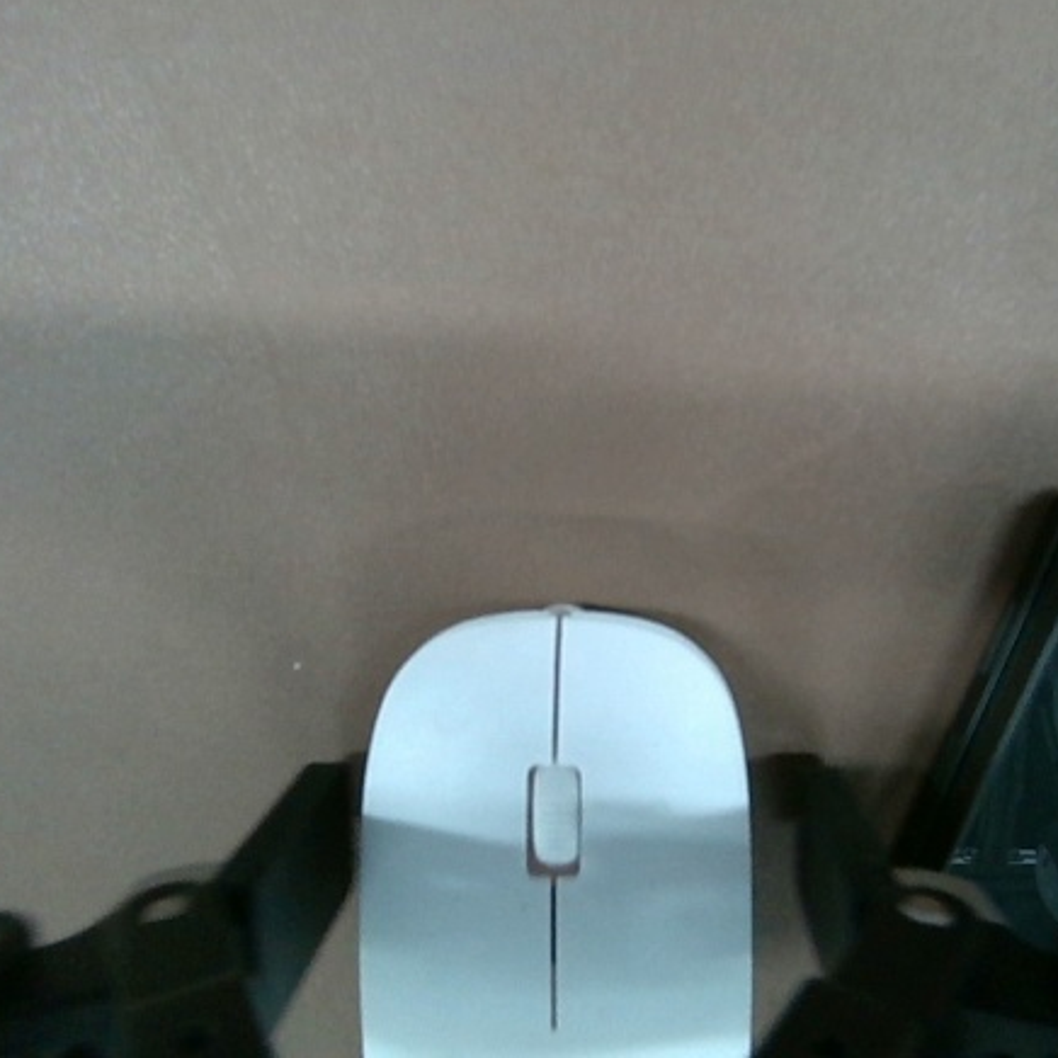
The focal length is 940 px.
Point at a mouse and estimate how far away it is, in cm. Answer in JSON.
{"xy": [559, 906], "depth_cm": 12.9}
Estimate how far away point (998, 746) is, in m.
0.140
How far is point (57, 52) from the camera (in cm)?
13.4
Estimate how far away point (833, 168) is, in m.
0.135
